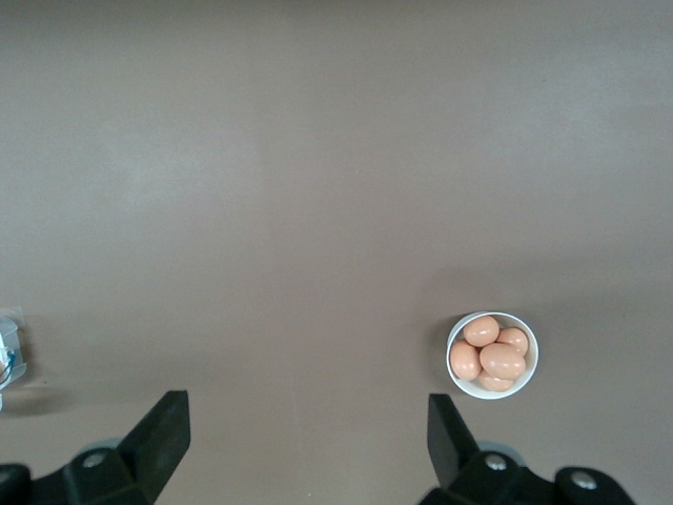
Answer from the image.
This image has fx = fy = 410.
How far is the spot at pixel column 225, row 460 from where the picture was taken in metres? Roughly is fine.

0.61 m

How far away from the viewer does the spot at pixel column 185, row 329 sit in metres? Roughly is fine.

0.58 m

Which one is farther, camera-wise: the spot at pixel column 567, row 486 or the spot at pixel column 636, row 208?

The spot at pixel column 636, row 208

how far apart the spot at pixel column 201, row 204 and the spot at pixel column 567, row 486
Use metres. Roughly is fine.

0.53 m

